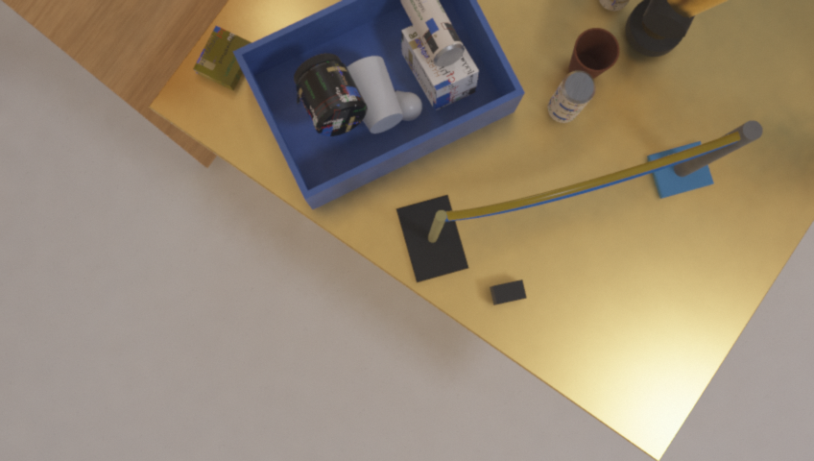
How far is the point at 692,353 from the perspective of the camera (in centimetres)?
140.2

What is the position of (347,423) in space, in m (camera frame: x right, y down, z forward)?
(-0.153, 0.492, 2.173)

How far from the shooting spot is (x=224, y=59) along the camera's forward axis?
1420mm

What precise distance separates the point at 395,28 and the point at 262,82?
0.805 ft

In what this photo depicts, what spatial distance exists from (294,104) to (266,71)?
7.4 cm

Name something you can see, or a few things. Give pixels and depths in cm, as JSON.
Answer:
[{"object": "jar", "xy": [329, 95], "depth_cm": 126.2}]

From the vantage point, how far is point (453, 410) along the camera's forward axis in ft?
7.151

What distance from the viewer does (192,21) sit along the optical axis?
161.2cm

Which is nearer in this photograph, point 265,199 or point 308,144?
point 308,144

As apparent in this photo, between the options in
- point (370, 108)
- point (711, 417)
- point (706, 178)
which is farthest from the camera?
point (711, 417)

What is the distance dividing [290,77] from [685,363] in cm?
81.5

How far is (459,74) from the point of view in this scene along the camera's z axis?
52.73 inches

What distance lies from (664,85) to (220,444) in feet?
4.607

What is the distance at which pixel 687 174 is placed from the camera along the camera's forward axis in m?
1.394

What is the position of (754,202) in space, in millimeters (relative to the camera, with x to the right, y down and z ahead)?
(585, -48, 1431)

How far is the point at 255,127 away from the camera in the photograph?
143.6cm

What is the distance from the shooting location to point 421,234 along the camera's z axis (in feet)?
4.606

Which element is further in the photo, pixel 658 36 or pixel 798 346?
pixel 798 346
